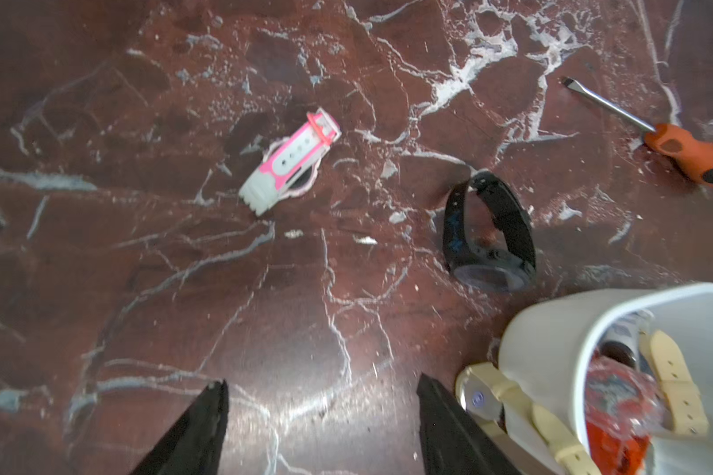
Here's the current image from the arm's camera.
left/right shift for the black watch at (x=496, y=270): right 0.104 metres
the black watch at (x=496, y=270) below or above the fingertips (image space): above
